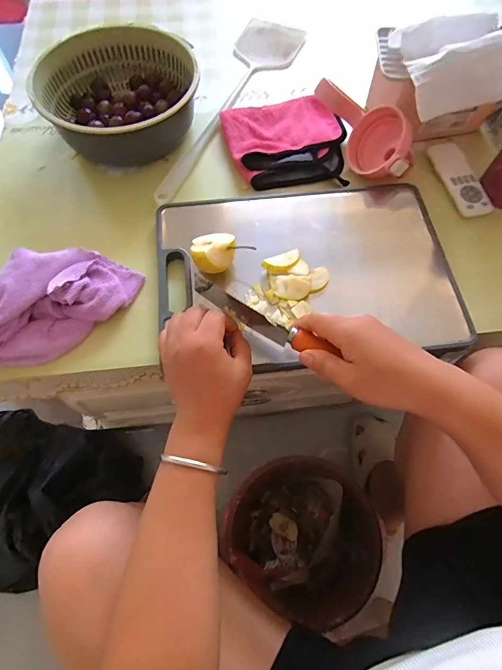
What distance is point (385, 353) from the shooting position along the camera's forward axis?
1.001 feet

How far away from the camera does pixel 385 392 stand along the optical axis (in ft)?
1.009

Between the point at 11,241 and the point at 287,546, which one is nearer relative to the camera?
the point at 11,241

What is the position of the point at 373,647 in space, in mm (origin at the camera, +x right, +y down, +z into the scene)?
(141, 361, 438)

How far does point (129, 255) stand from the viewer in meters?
0.484

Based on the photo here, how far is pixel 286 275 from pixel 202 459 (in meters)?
0.224

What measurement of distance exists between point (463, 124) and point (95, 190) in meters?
0.541

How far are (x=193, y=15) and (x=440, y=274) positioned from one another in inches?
26.43

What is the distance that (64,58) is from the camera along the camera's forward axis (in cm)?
54.8

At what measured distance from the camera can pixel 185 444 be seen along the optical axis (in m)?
0.341

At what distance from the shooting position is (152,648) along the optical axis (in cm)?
28.6

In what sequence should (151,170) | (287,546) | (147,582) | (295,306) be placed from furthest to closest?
1. (287,546)
2. (151,170)
3. (295,306)
4. (147,582)

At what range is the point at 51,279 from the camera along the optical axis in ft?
1.353

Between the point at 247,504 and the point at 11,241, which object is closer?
the point at 11,241

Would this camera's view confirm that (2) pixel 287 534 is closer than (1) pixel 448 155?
No

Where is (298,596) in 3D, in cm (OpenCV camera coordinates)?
(7.7, 41.7, 60.4)

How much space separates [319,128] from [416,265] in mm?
260

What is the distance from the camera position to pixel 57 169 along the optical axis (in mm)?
553

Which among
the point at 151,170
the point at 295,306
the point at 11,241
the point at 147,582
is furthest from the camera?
the point at 151,170

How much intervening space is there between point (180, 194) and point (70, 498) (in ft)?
1.747

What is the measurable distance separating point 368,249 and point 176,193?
0.270m

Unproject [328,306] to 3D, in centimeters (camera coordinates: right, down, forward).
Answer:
(9.0, -3.3, 43.8)

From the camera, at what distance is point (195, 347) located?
0.343 meters
